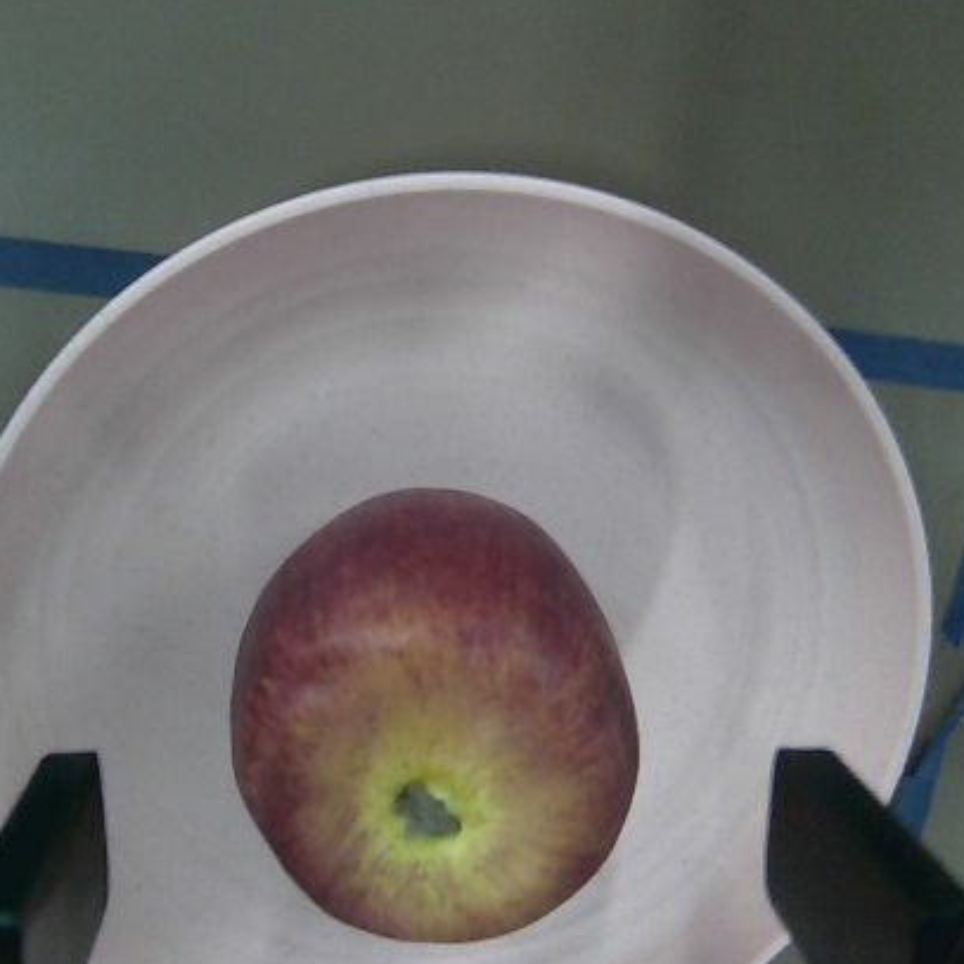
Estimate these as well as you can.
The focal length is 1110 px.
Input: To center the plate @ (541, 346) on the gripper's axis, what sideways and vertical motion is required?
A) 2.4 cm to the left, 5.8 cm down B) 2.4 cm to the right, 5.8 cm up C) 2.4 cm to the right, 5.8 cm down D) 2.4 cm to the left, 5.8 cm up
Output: B)
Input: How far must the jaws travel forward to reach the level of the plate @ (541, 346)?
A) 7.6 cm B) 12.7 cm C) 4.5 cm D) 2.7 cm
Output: A)
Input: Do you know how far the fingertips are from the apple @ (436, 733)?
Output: 1.5 cm.
